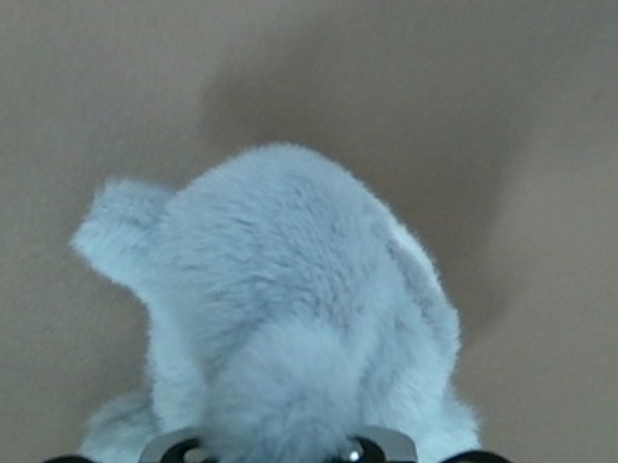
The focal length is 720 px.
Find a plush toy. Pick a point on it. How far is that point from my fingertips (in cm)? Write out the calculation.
Where the fingertips would meet: pixel (289, 395), depth ≈ 16.4 cm
Plush toy: pixel (305, 325), depth ≈ 13.3 cm
Ahead = object depth - fingertip depth = 13.3 - 16.4 = -3.1 cm
Right of the fingertips ≈ 0.5 cm
Down from the fingertips ≈ -2.4 cm
Distance = √(ahead² + right² + down²) = √((-3.1)² + 0.5² + (-2.4)²) = 4.0 cm
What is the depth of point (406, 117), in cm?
21.3
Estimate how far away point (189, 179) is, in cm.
21.6
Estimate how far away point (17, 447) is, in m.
0.23
